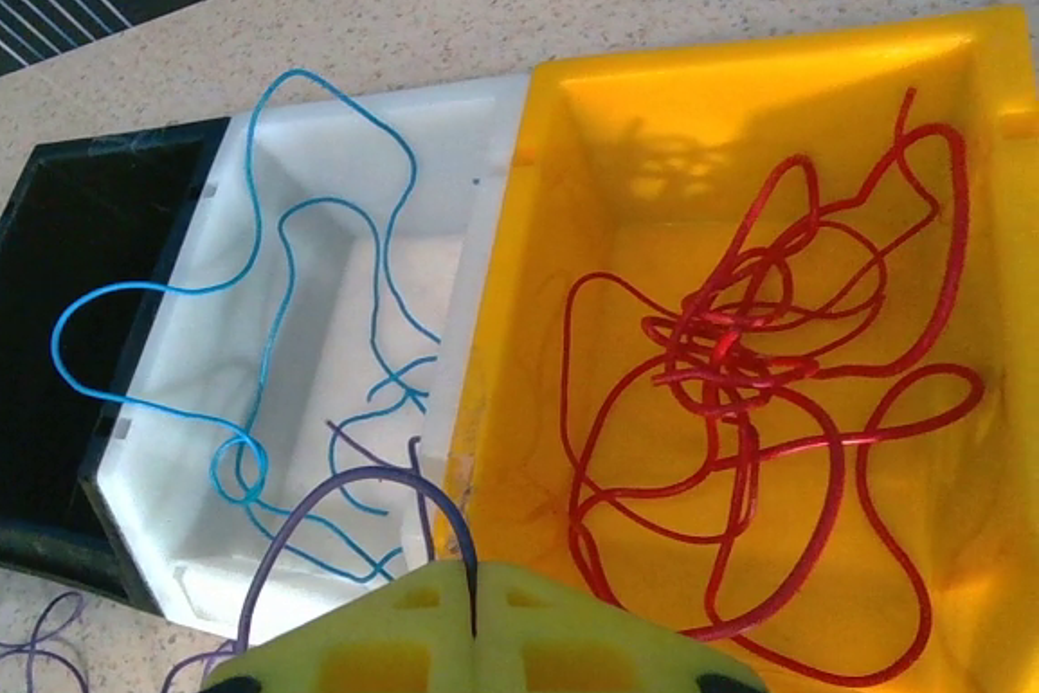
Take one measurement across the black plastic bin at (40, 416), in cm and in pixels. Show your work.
True size ~ 18.0 cm
Edges: (18, 569), (81, 140)
Size in pixels = sqrt((81 - 18)**2 + (569 - 140)**2) = 434 px
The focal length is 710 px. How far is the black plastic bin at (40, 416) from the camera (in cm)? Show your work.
Depth = focal length * true size / size in pixels = 710 * 18.0 / 434 = 29.4 cm
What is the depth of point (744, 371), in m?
0.195
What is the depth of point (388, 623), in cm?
7.4
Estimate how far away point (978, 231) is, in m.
0.154
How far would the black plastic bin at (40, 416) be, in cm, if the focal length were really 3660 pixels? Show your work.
Depth = focal length * true size / size in pixels = 3660 * 18.0 / 434 = 151.8 cm
